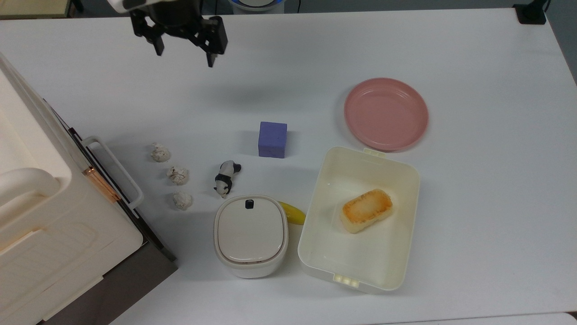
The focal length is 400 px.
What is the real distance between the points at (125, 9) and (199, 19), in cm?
13.0
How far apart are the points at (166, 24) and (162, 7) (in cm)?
3.3
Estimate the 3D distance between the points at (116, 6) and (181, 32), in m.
0.127
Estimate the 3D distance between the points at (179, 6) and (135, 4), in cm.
6.2
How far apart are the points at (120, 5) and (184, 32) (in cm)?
12.5
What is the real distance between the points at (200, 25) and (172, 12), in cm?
6.1
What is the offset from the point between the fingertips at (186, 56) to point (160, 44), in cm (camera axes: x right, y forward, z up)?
-4.1, -1.8, 1.6
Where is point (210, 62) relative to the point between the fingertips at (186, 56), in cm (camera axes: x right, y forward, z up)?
4.7, -1.6, -1.5
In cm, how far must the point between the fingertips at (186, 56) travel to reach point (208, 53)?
6.0
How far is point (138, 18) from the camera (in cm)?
63.4
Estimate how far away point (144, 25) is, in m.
0.673
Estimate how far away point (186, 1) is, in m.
0.569
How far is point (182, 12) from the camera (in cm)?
58.1
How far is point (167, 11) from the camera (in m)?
0.571
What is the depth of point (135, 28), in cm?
65.8
